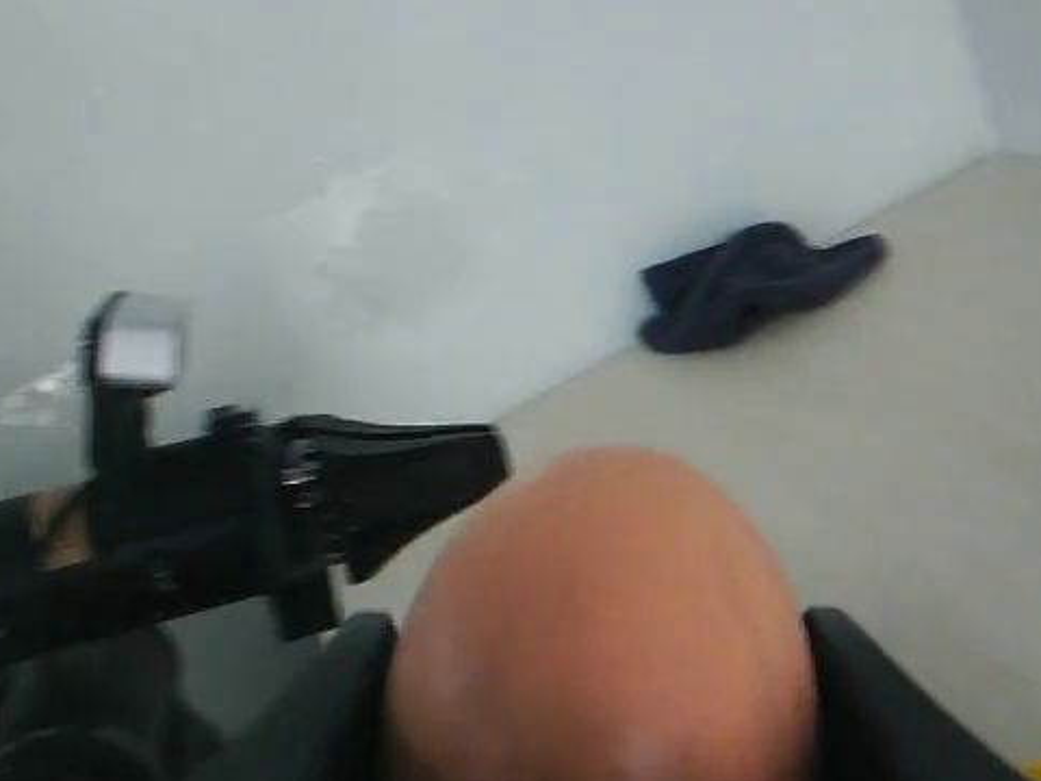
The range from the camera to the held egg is 8.5 cm.
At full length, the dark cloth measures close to 21.1 cm.
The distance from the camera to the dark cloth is 84.2 cm.
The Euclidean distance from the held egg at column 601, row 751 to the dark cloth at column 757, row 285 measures 77.6 cm.
